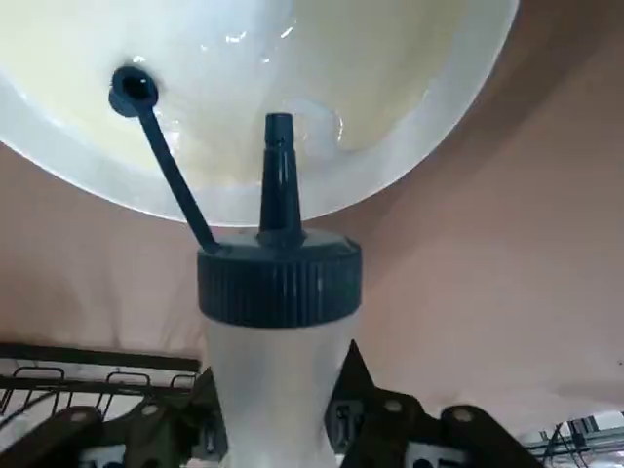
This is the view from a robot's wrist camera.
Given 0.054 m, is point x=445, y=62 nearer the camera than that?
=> nope
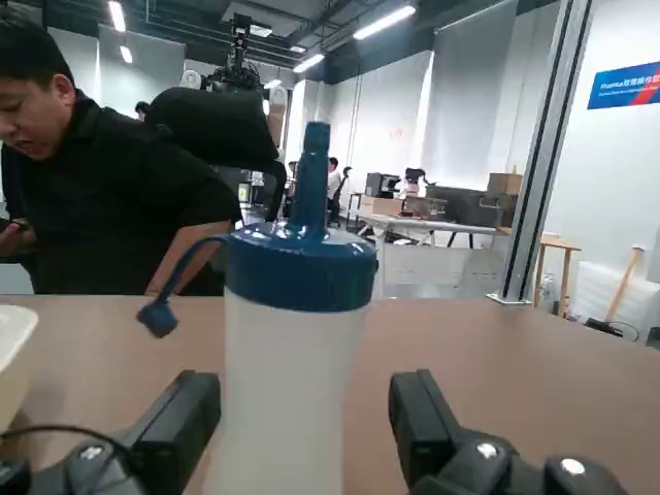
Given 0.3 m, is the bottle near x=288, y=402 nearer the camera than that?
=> yep
